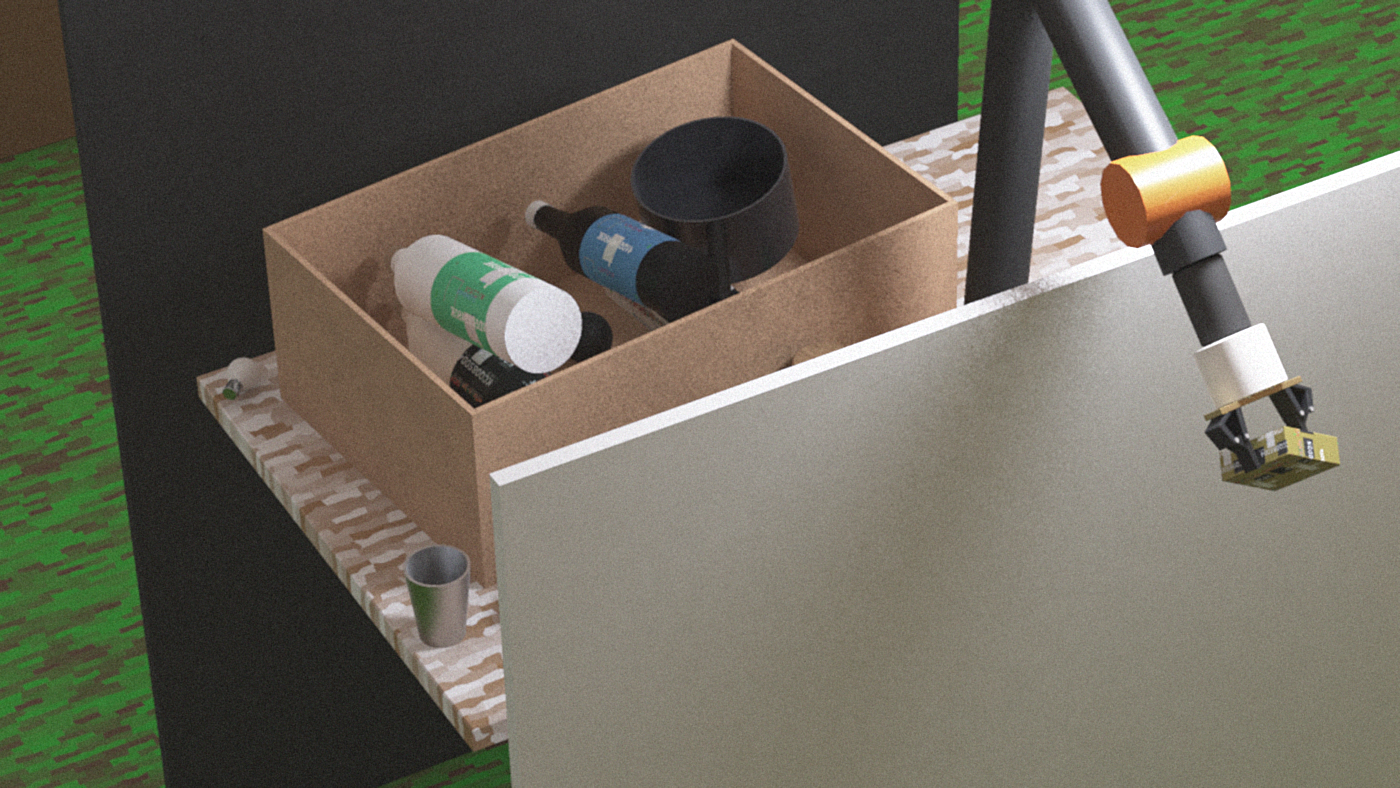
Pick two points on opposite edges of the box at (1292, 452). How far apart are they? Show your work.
Actual size ≈ 10.6 cm
Endpoints: (1224, 480), (1333, 437)
Size in the image = √((1333 − 1224)² + (480 − 437)²) = 117 px
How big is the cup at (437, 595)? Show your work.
Actual size ≈ 10.1 cm
Endpoints: (437, 545), (437, 647)
Size in the image = 647 − 545 = 102 px
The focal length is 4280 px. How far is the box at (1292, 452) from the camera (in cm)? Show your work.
Depth = focal length × actual size ÷ size in the image = 4280 × 10.6 ÷ 117 = 387.8 cm
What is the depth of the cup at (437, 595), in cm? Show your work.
Depth = focal length × actual size ÷ size in the image = 4280 × 10.1 ÷ 102 = 423.8 cm
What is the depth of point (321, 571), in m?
5.182
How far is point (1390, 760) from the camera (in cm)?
467.4
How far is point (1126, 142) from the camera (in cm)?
391.3
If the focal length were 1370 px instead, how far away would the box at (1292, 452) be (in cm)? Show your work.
Depth = focal length × actual size ÷ size in the image = 1370 × 10.6 ÷ 117 = 124.1 cm
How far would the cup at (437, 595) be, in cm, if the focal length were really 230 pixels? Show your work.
Depth = focal length × actual size ÷ size in the image = 230 × 10.1 ÷ 102 = 22.8 cm
